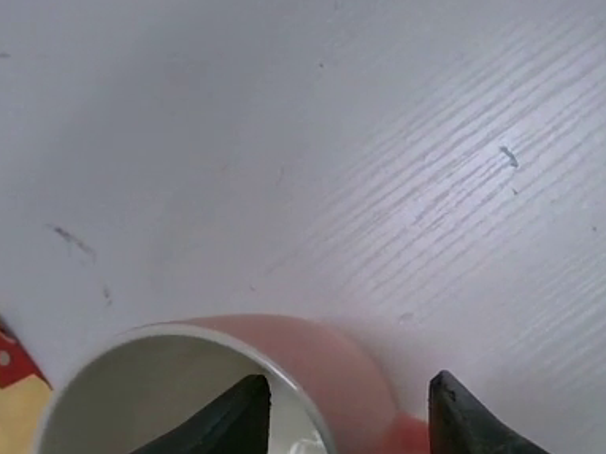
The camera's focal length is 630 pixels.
> please estimate depth for the mug seen at (337, 432)
I need it in centimetres.
14.9 centimetres
